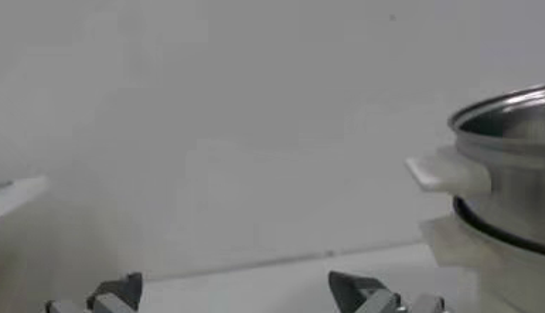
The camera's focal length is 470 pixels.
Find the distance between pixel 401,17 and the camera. Maybe 65.9 centimeters.
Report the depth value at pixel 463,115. Depth: 44.2 centimeters.
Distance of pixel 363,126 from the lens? Somewhere near 68.6 centimeters.
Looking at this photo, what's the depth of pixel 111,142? Its depth is about 69.6 centimeters.
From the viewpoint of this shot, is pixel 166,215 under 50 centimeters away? No
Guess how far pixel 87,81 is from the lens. Close to 68.0 centimeters.
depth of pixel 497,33 That's 66.1 centimeters.
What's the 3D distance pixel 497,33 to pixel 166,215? I get 53.1 centimeters.
